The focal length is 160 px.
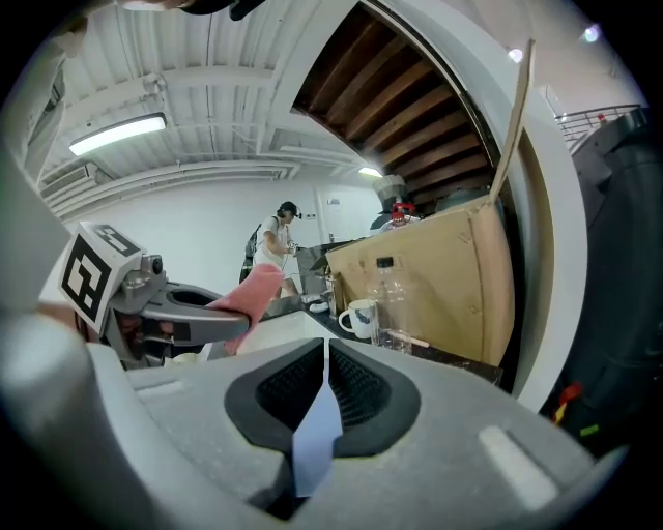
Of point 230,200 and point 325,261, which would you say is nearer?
point 325,261

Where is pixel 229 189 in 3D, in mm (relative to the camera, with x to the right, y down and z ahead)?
(-1659, -1230, 2243)

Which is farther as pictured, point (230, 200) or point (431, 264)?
point (230, 200)

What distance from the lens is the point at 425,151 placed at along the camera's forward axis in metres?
1.46

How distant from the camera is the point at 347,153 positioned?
8.134ft

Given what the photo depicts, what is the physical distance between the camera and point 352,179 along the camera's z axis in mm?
3429

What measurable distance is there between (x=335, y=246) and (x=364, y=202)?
297.7 cm

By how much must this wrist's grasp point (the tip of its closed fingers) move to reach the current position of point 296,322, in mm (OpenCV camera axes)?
(-139, 222, 587)

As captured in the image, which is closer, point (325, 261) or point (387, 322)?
point (387, 322)

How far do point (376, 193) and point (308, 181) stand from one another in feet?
5.53

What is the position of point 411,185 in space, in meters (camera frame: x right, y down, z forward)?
(1.209, -1.124, 1.988)

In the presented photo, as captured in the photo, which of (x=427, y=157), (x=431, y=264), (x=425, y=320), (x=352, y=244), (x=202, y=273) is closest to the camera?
(x=431, y=264)

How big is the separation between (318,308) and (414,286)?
0.45 m

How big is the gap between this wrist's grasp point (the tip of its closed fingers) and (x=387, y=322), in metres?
0.20

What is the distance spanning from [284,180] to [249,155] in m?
0.78

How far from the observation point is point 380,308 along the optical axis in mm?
262

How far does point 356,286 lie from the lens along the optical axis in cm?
49.3

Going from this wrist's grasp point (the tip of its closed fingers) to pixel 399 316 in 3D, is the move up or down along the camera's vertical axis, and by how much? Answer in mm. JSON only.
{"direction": "down", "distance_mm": 41}

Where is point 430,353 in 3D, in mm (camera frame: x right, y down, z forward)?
(223, 198, 281)

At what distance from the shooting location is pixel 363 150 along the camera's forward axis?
1.74 m

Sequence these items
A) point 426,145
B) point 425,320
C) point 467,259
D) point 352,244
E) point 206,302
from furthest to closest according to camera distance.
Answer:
point 426,145, point 352,244, point 425,320, point 467,259, point 206,302

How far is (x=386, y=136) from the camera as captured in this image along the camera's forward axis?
4.588 feet

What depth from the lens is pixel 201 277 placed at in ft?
6.68

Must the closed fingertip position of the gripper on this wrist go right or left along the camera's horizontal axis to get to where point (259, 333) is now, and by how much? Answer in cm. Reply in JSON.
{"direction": "left", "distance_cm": 29.1}

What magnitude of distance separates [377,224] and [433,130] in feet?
3.89

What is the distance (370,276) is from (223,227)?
8.572 feet

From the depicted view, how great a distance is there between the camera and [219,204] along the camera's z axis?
216.9 cm
